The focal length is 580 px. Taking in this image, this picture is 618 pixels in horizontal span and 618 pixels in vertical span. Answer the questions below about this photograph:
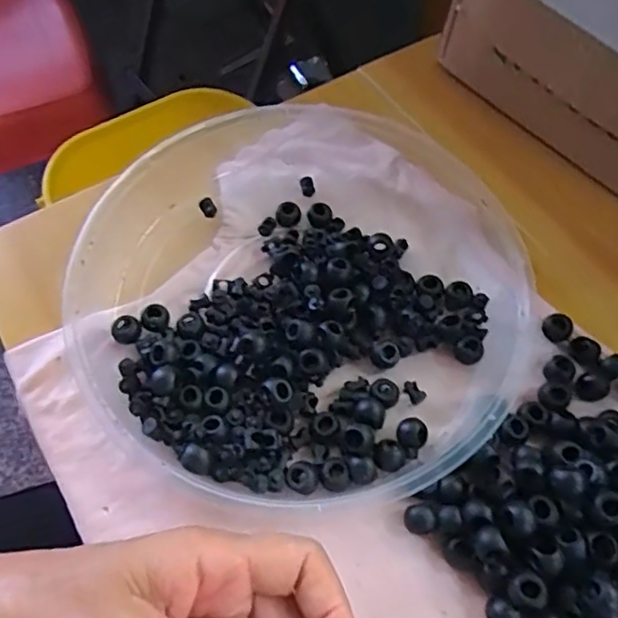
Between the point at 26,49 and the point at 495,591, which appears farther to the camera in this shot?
the point at 26,49

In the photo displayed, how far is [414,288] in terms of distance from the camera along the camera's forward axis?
1.086ft

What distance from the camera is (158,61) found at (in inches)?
44.13

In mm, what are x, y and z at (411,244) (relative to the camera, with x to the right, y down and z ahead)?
(62, -39, 353)

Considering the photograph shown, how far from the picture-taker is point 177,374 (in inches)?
11.61

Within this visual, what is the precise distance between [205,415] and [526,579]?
0.161 metres

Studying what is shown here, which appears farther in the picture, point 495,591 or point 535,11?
point 535,11

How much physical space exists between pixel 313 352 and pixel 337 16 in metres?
0.709

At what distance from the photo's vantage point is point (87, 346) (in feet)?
1.042

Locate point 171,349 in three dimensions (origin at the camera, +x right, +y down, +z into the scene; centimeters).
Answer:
(-7.1, 2.1, 30.3)

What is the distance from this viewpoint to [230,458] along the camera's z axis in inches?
10.62

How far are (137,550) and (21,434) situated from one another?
0.725m

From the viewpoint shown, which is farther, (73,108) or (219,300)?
(73,108)

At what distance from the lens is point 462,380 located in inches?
12.44

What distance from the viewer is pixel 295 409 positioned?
300 millimetres

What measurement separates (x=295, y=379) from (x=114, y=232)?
0.438ft

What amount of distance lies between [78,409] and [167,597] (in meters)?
0.134

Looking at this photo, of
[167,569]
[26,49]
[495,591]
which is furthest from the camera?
[26,49]

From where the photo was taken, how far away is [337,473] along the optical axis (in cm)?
28.1

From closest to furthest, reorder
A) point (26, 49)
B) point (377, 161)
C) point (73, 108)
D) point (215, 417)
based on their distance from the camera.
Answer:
point (215, 417), point (377, 161), point (73, 108), point (26, 49)

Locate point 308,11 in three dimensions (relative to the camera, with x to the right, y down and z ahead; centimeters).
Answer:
(-0.1, -42.8, 83.3)

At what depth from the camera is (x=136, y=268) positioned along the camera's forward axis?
1.130 feet

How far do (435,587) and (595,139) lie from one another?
273 millimetres
